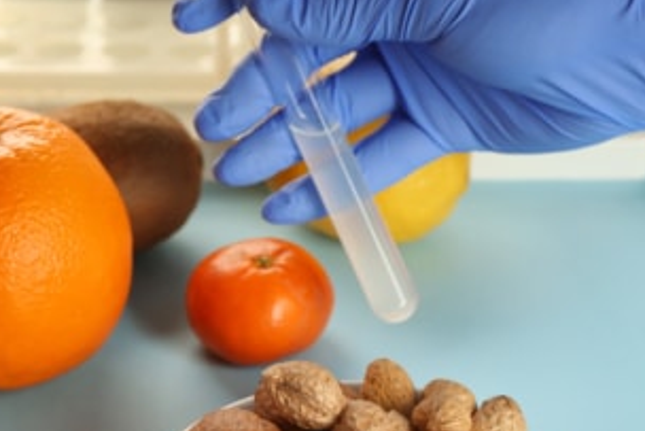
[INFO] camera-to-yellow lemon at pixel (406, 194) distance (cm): 72
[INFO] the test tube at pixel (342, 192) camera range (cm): 59
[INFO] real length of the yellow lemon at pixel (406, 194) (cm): 7
